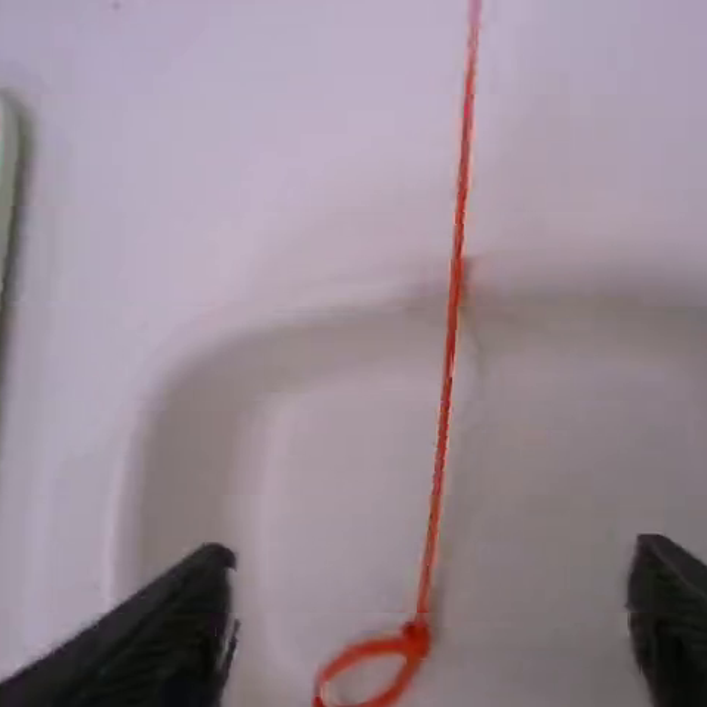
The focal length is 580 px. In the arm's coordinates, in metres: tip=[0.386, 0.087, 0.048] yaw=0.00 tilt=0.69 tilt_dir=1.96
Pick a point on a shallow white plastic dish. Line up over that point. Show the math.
Shallow white plastic dish: pixel (626, 408)
Going straight down, the gripper lands at: (517, 522)
Error right in the picture ≈ 0.033 m
Error up in the picture ≈ 0.032 m
Picture right, in the arm's axes = (cos(yaw), sin(yaw)) = (cos(0.00), sin(0.00)) = (1.000, 0.000)
Picture up, in the arm's axes = (-sin(yaw), cos(yaw)) = (0.000, 1.000)
Move = error right * picture right + error up * picture up = 0.033 * (1.000, 0.000) + 0.032 * (0.000, 1.000) = (0.033, 0.032) m
Goal = tip + move = (0.386, 0.087) + (0.033, 0.032) = (0.419, 0.119) m
Distance to move = sqrt(0.033^2 + 0.032^2) = 0.046 m
Lined up before the move (within 0.02 m)? 0.046 >= 0.02, so no
